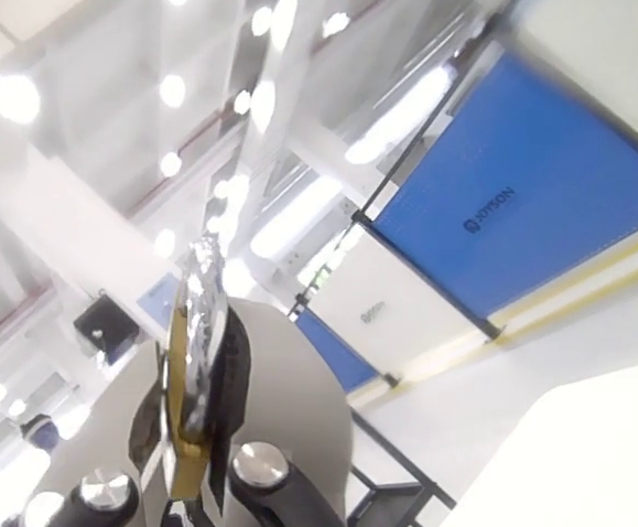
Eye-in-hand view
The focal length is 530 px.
Straight-line distance, the surface at (548, 284) to the brass padlock at (186, 442): 315 centimetres.
Checking the brass padlock at (186, 442) against the surface at (293, 232), the one with less depth is the brass padlock at (186, 442).
Comparing how far the surface at (506, 130) and the surface at (315, 28) are from the camera, the farther is the surface at (315, 28).
Measured in 3D, the distance from the surface at (293, 232) to the surface at (126, 279) is 288 centimetres.
For the surface at (126, 279) versus the surface at (276, 248), the deeper object is the surface at (276, 248).
